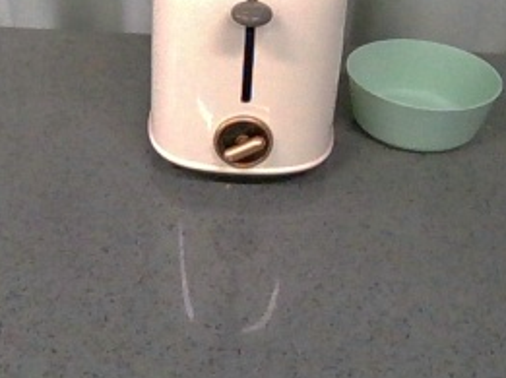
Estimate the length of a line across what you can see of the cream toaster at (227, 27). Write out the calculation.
Real size ≈ 12.4 cm
Edge pixels: (152, 25), (341, 32)
Size in pixels = sqrt((341 - 152)^2 + (32 - 25)^2) = 189 px
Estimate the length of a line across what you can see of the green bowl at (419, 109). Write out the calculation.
Real size ≈ 11.3 cm
Edge pixels: (351, 94), (497, 94)
Size in pixels = 497 - 351 = 146 px
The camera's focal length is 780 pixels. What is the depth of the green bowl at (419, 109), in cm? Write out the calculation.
Depth = focal length * real size / size in pixels = 780 * 11.3 / 146 = 60.4 cm
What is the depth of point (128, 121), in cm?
63.4
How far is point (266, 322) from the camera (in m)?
0.439
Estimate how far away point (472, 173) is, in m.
0.574
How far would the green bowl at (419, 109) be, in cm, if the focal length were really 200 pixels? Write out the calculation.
Depth = focal length * real size / size in pixels = 200 * 11.3 / 146 = 15.5 cm
